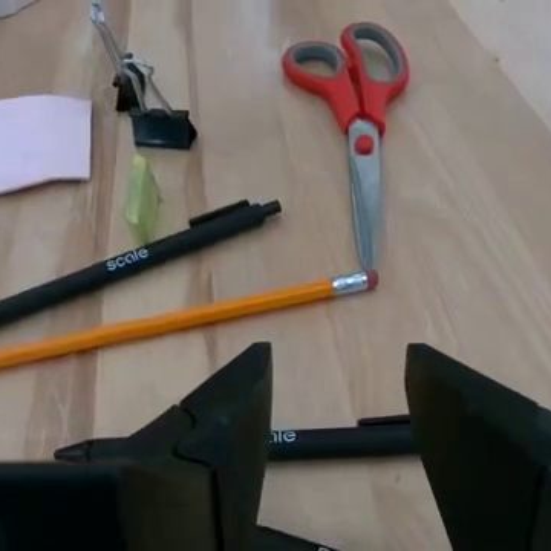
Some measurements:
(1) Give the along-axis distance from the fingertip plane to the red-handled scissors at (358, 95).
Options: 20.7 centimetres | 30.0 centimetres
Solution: 20.7 centimetres
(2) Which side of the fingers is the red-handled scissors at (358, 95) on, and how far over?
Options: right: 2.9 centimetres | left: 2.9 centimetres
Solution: right: 2.9 centimetres
